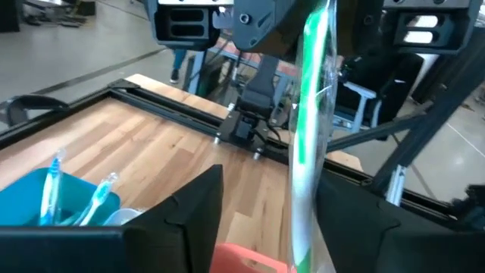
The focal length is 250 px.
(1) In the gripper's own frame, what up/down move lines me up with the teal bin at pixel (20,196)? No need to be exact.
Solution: down by 12 centimetres
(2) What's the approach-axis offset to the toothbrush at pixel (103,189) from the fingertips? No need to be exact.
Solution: 18 centimetres
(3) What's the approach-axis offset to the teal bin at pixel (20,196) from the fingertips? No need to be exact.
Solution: 17 centimetres
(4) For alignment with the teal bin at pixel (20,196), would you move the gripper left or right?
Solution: left
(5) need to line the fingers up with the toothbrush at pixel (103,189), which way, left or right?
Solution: left
